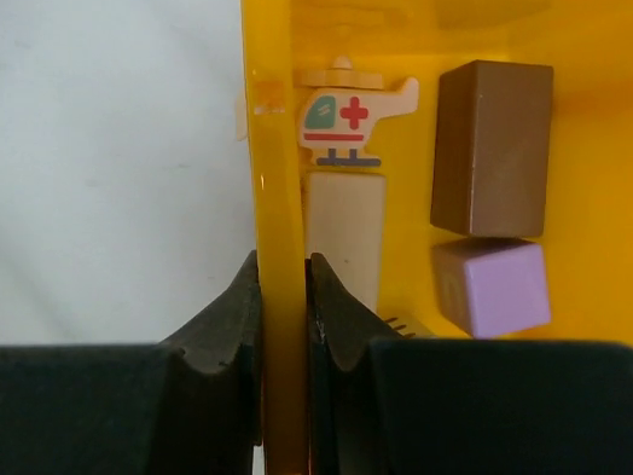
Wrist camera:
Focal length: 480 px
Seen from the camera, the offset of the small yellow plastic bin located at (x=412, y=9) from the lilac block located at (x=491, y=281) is 0.041 m to the left, 0.083 m up and 0.047 m back.
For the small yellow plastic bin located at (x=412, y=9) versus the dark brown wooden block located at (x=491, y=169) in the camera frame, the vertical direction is up.
